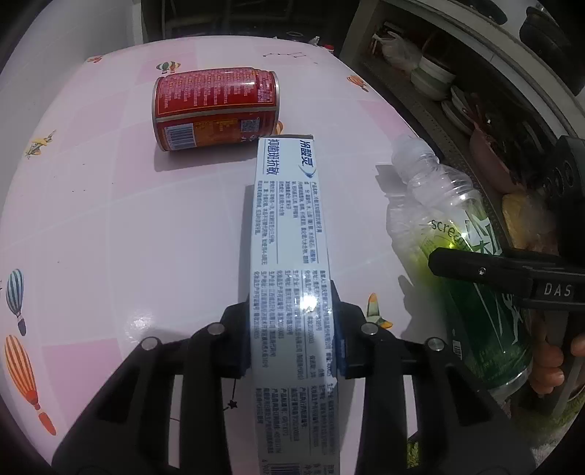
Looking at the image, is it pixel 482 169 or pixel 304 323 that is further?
pixel 482 169

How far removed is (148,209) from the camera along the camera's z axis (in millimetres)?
136

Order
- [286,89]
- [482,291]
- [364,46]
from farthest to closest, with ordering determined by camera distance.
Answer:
[364,46], [286,89], [482,291]

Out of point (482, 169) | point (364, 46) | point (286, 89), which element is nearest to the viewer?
point (286, 89)

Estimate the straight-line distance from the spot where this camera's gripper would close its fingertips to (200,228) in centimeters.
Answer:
7.3

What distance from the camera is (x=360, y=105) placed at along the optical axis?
25.5cm

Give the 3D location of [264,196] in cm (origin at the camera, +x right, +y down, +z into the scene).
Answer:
(-1.4, -1.7, 10.6)

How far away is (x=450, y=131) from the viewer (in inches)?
21.77

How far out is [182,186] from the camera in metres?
0.150

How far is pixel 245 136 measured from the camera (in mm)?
153

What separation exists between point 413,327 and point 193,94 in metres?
0.225

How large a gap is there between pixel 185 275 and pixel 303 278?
0.079 m

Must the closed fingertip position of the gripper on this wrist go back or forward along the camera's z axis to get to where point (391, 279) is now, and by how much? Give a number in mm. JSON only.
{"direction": "forward", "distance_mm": 23}

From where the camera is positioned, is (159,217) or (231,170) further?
(231,170)

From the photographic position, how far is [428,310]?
148mm

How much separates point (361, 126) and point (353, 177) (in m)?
0.089

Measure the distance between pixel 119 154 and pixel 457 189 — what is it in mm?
284

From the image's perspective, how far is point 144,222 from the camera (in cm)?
13.2

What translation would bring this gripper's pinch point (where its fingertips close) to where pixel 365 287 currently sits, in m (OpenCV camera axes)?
(0.050, 0.004, 0.016)

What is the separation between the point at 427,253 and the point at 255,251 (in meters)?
0.118

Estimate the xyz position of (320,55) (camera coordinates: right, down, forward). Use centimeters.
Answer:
(5.0, -33.2, 32.3)

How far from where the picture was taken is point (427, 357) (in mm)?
58

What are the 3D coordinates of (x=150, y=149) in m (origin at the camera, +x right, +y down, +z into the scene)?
(-0.126, -0.072, 0.158)

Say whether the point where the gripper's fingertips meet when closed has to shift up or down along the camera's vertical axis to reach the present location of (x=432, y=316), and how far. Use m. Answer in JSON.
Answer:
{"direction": "down", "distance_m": 0.034}

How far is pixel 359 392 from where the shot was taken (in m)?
0.112

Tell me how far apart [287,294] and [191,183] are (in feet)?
0.384

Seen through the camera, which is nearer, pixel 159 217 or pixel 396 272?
pixel 159 217
